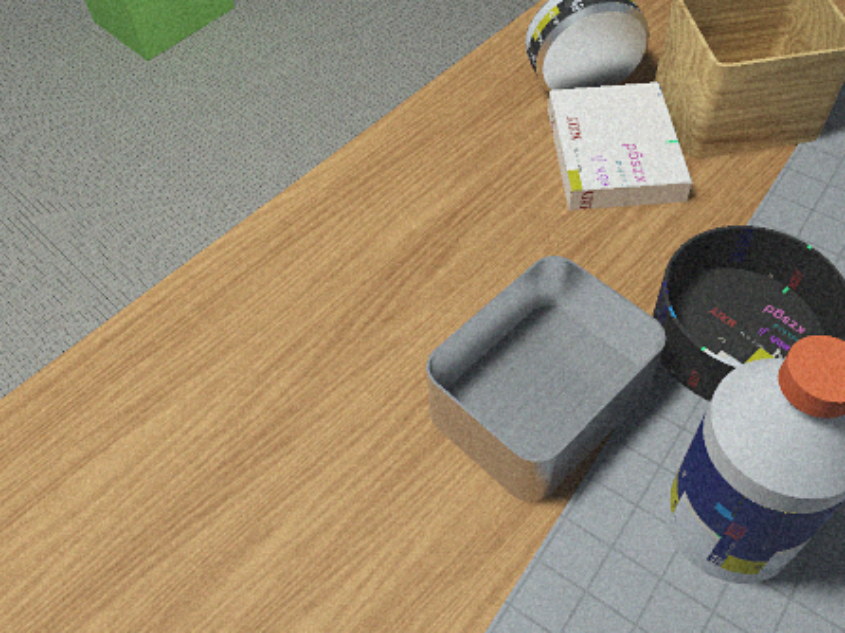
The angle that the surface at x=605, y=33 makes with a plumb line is 0°.
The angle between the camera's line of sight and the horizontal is 56°.
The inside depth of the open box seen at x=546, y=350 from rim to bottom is 5cm.
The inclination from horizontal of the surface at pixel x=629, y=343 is 90°.
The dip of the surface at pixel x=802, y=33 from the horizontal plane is 90°.
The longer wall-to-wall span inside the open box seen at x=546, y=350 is 11cm.
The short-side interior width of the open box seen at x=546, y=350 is 8cm.
